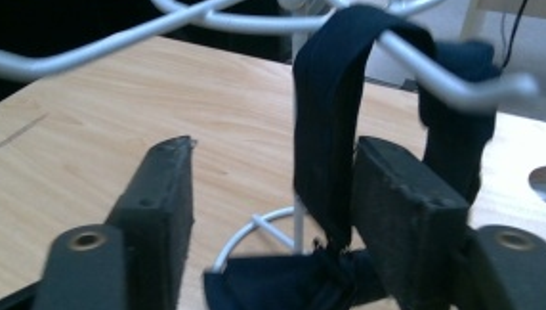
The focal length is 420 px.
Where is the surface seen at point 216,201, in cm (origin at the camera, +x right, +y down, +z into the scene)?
(-4.6, 3.8, 33.4)

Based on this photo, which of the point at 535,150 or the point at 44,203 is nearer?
the point at 44,203

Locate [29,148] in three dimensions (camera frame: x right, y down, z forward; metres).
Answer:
(-0.241, -0.006, 0.393)

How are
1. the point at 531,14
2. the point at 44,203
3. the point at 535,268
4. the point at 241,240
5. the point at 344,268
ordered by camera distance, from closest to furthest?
the point at 535,268, the point at 344,268, the point at 241,240, the point at 44,203, the point at 531,14

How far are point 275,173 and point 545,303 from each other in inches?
11.87

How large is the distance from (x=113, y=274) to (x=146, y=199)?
0.016m

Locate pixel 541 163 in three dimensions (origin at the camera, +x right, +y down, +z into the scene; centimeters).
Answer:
(21.9, 0.7, 35.7)

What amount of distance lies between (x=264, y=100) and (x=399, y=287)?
1.212ft

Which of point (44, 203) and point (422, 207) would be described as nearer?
point (422, 207)

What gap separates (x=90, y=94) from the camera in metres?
0.461

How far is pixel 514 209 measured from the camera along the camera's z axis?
32.1 centimetres

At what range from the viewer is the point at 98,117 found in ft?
1.400

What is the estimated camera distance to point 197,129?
40.6cm

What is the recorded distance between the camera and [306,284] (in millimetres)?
152

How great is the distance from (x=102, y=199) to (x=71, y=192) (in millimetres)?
32

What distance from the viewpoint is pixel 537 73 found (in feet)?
5.388

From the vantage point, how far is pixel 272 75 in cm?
47.6

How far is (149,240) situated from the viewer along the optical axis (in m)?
0.071

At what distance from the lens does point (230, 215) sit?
0.323m

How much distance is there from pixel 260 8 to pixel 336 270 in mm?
1421

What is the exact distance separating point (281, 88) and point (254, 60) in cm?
7.3

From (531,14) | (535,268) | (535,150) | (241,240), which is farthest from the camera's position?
(531,14)

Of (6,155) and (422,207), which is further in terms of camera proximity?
(6,155)
